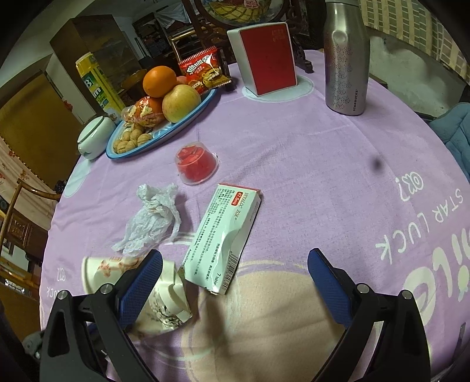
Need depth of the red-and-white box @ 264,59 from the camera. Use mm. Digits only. 248
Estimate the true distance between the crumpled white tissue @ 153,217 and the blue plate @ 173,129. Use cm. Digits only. 17.4
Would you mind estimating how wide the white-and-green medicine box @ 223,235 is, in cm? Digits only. 4.7
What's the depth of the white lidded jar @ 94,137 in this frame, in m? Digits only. 0.361
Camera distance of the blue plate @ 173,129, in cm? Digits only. 28.5
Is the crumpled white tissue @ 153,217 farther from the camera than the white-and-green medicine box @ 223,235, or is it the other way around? crumpled white tissue
